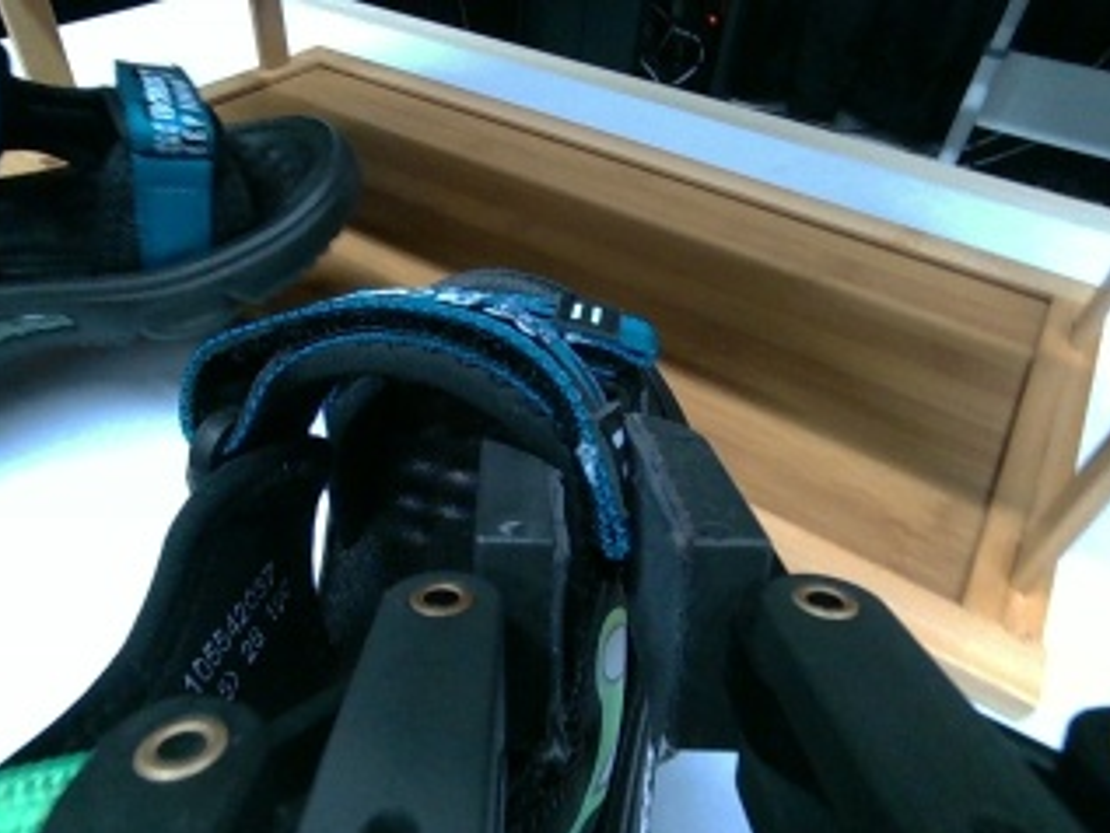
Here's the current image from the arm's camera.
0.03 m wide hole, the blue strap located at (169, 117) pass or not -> Yep
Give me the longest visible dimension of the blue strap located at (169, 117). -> Roughly 0.05 m.
